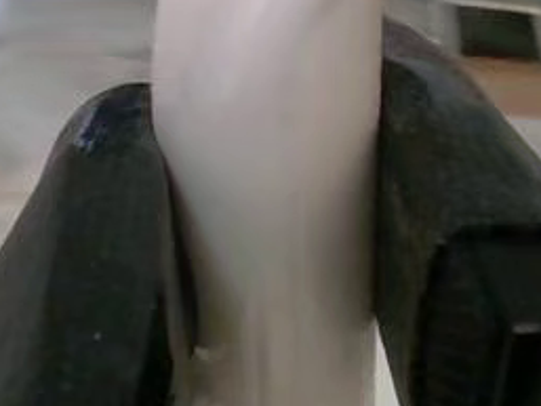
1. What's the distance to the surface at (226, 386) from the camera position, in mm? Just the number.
88
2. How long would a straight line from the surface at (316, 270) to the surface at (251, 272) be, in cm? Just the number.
0.6
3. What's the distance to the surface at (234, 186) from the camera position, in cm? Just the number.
7.1
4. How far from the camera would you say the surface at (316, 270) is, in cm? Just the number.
7.8
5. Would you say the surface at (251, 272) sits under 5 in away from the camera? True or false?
True.
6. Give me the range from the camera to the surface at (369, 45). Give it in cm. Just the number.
6.8
